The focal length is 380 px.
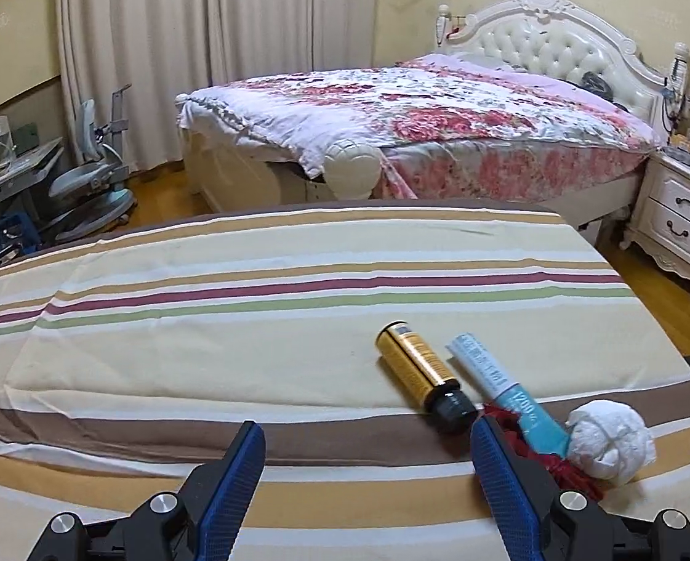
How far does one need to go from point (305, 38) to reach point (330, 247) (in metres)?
2.935

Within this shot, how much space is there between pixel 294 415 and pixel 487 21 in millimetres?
2888

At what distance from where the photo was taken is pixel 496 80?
171.3cm

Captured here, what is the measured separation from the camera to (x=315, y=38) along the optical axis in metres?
2.577

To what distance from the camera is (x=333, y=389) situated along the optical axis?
20.2 centimetres

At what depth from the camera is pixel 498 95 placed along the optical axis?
50.73 inches

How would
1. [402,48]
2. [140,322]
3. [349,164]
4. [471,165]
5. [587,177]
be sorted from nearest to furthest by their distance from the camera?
[140,322], [349,164], [471,165], [587,177], [402,48]

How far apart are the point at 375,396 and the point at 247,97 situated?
1.127m

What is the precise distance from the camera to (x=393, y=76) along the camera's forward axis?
1678mm

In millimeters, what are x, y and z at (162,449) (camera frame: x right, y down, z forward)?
(-100, 87, 171)

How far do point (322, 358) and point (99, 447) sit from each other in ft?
0.487

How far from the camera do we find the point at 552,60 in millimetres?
1782

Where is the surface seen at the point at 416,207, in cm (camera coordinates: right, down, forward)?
(7.3, -7.8, 38.6)

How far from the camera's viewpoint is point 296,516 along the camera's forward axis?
5.62 inches

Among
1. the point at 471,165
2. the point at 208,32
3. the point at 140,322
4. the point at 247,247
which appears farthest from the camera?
the point at 208,32

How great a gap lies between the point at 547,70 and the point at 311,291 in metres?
2.410

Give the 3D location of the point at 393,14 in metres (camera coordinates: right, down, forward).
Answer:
(0.377, -2.410, 2.752)

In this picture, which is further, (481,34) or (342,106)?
(481,34)

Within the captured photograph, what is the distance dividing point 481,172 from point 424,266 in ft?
1.908

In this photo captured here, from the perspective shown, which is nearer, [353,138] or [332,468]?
[332,468]

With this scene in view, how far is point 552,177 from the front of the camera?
3.075 ft

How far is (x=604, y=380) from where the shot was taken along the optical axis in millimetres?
191

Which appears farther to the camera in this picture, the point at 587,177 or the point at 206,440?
the point at 587,177
